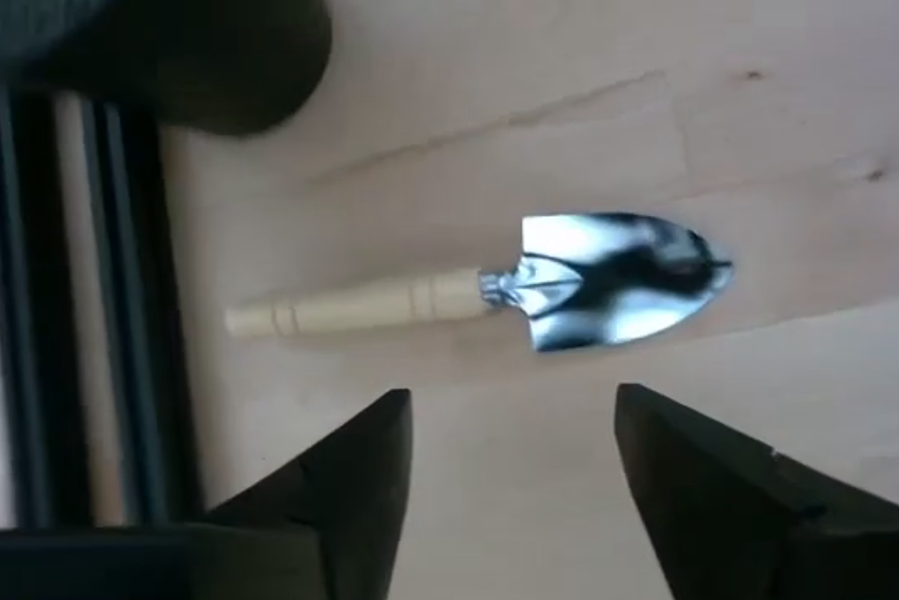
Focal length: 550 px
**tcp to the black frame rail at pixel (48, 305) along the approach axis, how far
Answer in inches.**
4.1 in

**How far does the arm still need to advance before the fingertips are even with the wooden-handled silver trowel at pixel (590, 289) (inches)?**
3.0 in

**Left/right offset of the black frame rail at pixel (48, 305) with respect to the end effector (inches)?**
6.8 in left

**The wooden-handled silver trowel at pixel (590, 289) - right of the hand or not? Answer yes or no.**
Yes

